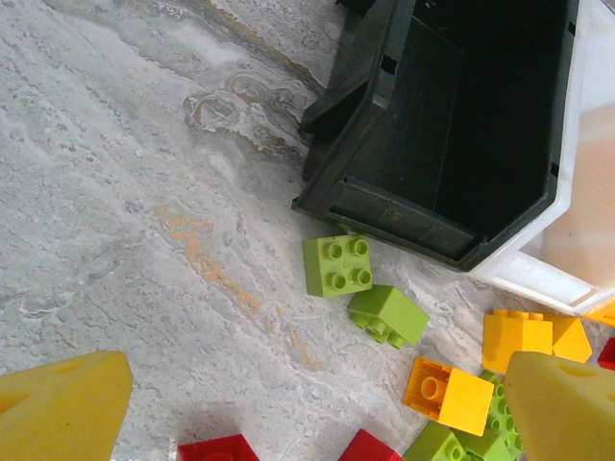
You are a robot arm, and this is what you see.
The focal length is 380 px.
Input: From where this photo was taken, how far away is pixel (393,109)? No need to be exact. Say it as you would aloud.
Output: twenty-five centimetres
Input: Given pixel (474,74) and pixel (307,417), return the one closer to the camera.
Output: pixel (307,417)
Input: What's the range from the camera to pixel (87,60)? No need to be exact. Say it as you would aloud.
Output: seventeen centimetres
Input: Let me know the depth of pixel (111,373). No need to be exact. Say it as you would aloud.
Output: nine centimetres
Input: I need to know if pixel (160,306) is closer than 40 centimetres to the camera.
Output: yes
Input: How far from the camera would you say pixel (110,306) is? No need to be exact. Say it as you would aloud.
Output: seventeen centimetres
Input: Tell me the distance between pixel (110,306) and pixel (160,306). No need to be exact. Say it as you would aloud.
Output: two centimetres
